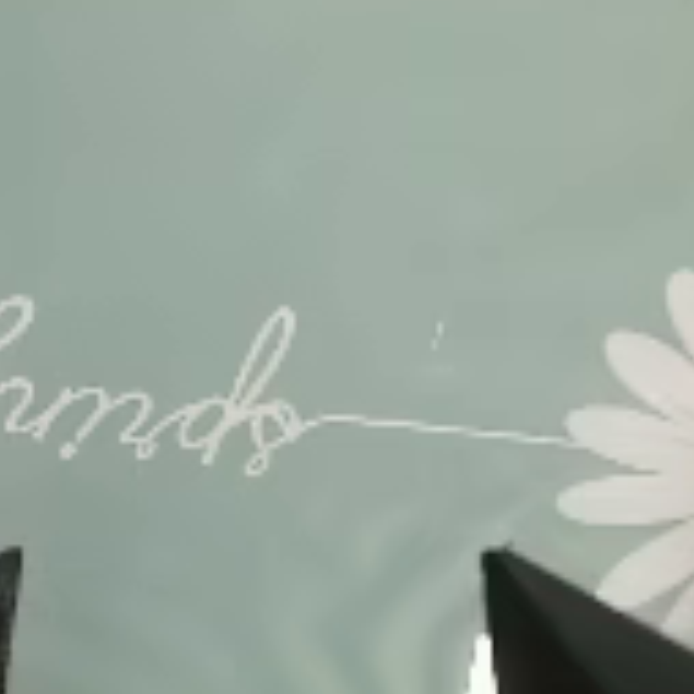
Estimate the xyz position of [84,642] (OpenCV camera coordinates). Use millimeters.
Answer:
(-72, 82, 342)

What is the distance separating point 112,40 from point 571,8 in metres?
0.104

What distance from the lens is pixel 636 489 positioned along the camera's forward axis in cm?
32.1

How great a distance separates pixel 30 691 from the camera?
1.141 feet

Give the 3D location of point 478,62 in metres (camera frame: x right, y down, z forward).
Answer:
(0.029, -0.064, 0.286)

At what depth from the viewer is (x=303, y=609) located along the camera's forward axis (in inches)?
13.24

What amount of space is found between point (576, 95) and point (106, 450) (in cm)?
14.5

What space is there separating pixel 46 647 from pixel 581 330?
16.9 cm

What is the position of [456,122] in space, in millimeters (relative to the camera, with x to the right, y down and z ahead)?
(25, -52, 291)

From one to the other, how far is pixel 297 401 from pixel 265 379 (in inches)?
0.40

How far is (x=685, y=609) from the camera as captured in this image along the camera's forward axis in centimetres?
33.2

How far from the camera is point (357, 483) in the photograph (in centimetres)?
32.3

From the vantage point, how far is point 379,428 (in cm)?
31.8

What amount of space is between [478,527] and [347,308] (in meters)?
0.068

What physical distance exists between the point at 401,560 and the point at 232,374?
67 mm

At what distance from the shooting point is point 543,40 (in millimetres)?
284

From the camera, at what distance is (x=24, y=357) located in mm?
313

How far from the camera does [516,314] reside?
306 mm
